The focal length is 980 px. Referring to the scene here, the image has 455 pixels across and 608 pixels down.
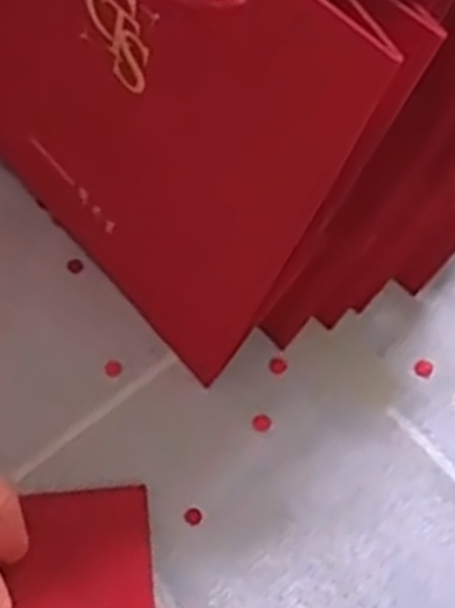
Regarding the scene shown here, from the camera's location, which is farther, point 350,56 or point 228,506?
point 228,506

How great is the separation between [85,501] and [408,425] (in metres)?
0.098

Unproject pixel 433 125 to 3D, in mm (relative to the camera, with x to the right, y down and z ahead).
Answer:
(49, -43, 243)

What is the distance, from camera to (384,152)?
0.237 m

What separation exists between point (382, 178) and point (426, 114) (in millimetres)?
19

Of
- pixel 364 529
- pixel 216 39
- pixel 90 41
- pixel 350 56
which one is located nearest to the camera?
pixel 350 56

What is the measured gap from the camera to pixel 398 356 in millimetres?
305

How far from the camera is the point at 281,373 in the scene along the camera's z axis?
0.987ft

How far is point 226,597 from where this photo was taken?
269 millimetres

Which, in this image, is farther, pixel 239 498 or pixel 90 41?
pixel 239 498

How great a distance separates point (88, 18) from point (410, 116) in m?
0.085

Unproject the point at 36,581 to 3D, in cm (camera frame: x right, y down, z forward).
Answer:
(-5.2, 7.6, 26.5)

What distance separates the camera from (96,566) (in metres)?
0.268

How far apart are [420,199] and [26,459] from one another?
0.134 m

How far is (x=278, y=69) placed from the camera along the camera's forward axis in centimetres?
20.7

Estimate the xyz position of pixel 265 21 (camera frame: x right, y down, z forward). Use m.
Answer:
(0.008, -0.058, 0.202)

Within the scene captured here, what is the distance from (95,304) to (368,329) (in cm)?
8.5

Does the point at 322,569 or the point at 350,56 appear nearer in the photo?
the point at 350,56

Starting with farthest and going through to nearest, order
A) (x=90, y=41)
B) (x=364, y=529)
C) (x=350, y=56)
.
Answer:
1. (x=364, y=529)
2. (x=90, y=41)
3. (x=350, y=56)

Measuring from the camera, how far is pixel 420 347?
1.005ft

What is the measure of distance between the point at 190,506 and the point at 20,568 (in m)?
0.051

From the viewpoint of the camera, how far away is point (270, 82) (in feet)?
0.693

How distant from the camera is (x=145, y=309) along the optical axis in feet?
0.982
